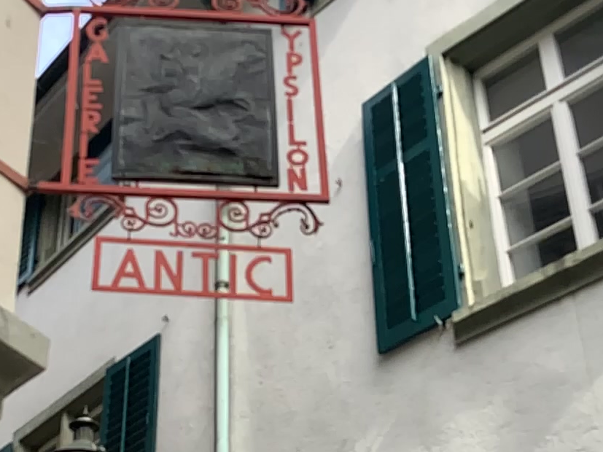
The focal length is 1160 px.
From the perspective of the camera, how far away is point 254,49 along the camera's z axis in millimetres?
2910

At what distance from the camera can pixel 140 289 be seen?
99.9 inches

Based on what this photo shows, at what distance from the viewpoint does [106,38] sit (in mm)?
2913

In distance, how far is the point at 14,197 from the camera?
259cm

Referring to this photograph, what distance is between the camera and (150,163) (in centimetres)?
270

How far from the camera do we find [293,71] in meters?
2.89

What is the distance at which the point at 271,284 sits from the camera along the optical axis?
2616mm
